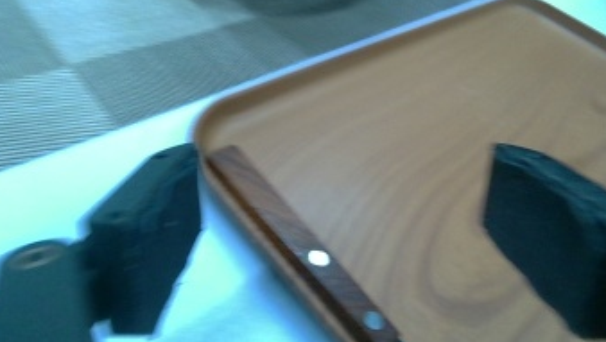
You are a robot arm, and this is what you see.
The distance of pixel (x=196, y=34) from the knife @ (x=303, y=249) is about 0.158m.
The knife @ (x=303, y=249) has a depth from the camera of 0.140m.
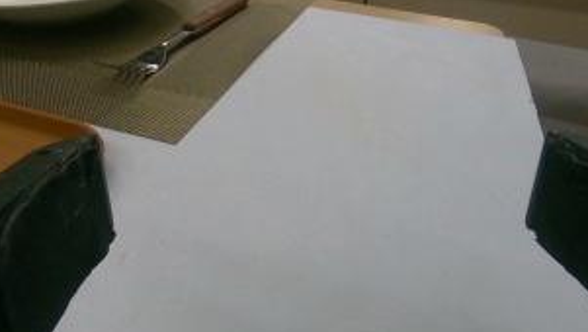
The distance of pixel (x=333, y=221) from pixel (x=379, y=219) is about 0.022m.
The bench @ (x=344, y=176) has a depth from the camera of 0.216m.
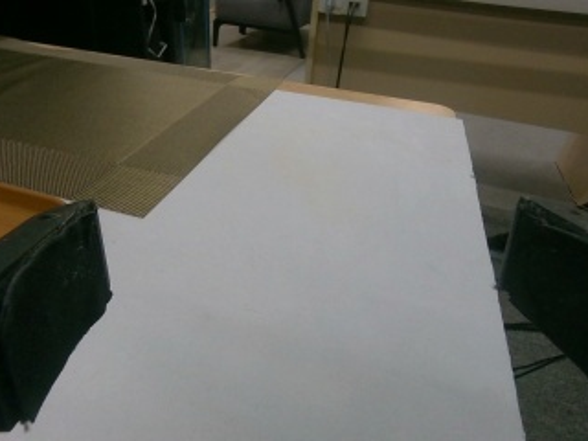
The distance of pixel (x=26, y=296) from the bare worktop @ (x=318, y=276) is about 0.154m.
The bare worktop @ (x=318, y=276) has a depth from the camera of 0.207m.
